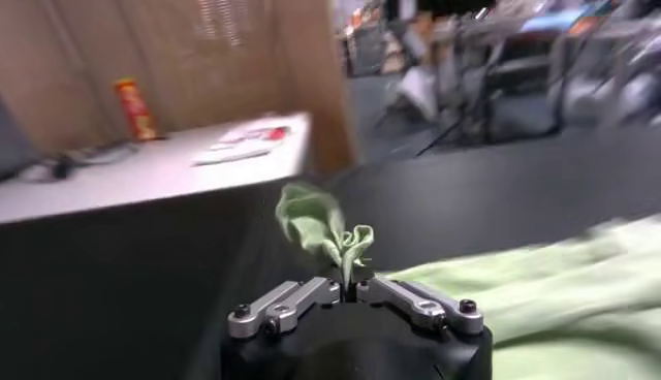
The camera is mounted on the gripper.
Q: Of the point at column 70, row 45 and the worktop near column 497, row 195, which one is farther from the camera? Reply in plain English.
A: It's the point at column 70, row 45.
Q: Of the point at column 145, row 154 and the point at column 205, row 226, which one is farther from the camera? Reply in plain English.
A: It's the point at column 145, row 154.
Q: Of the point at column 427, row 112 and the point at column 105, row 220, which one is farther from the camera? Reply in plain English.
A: It's the point at column 427, row 112.
